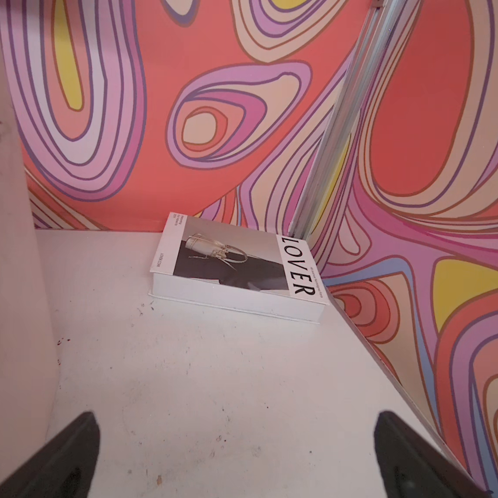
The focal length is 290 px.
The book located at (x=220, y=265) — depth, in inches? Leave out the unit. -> 17.9
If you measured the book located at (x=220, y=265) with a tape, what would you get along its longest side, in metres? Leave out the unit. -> 0.270
